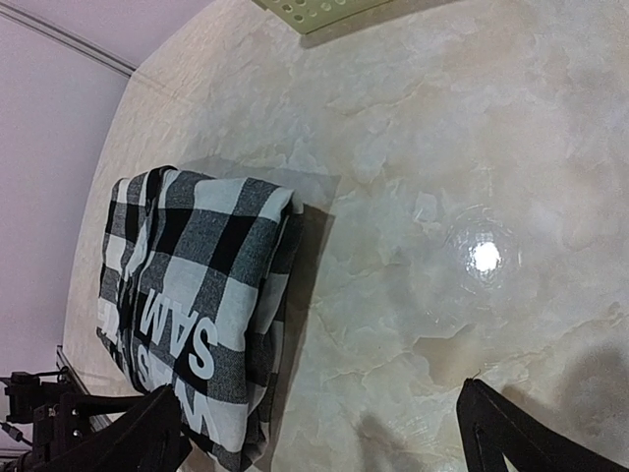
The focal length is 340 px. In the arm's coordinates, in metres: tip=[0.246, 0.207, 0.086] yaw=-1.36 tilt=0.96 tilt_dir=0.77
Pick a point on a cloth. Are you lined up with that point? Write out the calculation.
Cloth: pixel (200, 248)
Where the gripper would land, going straight down: (414, 380)
Error right in the image ≈ -0.124 m
Error up in the image ≈ 0.083 m
Image right, in the arm's axes = (cos(yaw), sin(yaw)) = (cos(-1.36), sin(-1.36)) = (0.209, -0.978)
Image up, in the arm's axes = (-sin(yaw), cos(yaw)) = (0.978, 0.209)
Move = error right × image right + error up × image up = -0.124 × (0.209, -0.978) + 0.083 × (0.978, 0.209) = (0.055, 0.139) m
Goal = tip + move = (0.246, 0.207) + (0.055, 0.139) = (0.301, 0.346) m
Length of the move = √(0.055² + 0.139²) = 0.149 m
Lined up (within 0.02 m)? 0.149 ≥ 0.02, so no
